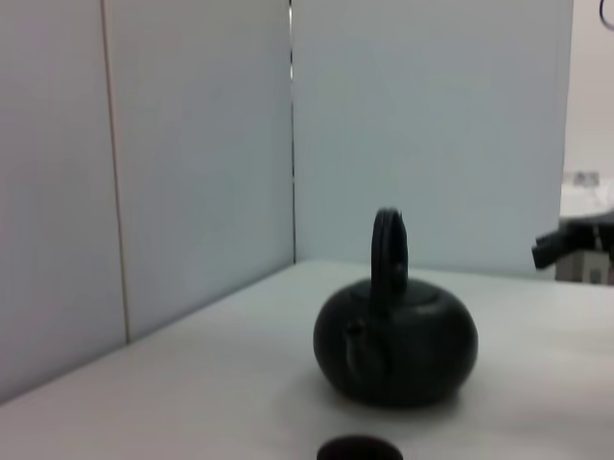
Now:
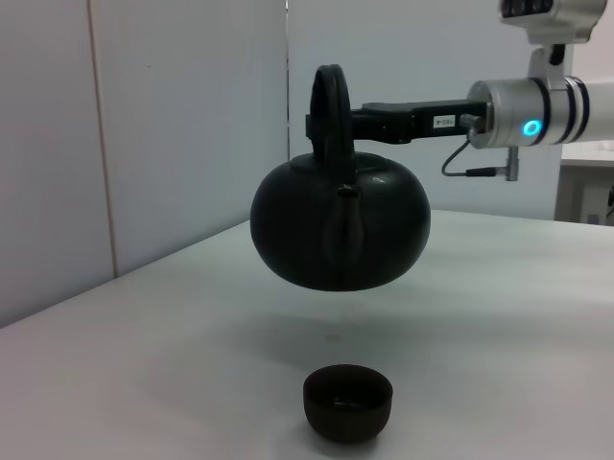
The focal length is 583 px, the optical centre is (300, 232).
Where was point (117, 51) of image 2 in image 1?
[134, 130]
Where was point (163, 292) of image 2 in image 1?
[175, 361]
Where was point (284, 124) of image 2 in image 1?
[290, 189]
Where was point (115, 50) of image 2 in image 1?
[132, 130]
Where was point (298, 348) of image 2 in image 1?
[309, 419]
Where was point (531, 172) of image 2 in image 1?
[531, 236]
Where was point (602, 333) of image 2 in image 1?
[606, 402]
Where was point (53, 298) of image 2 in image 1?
[68, 369]
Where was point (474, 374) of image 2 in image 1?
[483, 446]
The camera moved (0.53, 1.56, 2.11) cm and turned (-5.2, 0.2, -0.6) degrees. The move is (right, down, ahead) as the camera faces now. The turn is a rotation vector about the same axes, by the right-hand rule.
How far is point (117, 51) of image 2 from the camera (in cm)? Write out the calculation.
Same point in image 1: (134, 130)
Lens distortion: small
With the camera's turn undone = (134, 130) rotated by (5.2, -0.2, 0.6) degrees = (130, 73)
Shift in y = 73 - 51 = 22 px
Pixels from centre = 73 - 232 = -159 px
Depth = (focal length * move down - pixels from centre * move ahead) / shift = (583 * 1.56 - (-159) * 2.11) / 22 = (909.48 - (-335.49)) / 22 = 1244.97 / 22 = 56.6 cm
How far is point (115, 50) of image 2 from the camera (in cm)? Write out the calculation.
Same point in image 1: (132, 130)
Lens distortion: small
With the camera's turn undone = (132, 130) rotated by (5.2, -0.2, 0.6) degrees = (128, 72)
Shift in y = 72 - 50 = 22 px
Pixels from centre = 72 - 232 = -160 px
Depth = (focal length * move down - pixels from centre * move ahead) / shift = (583 * 1.56 - (-160) * 2.11) / 22 = (909.48 - (-337.6)) / 22 = 1247.08 / 22 = 56.7 cm
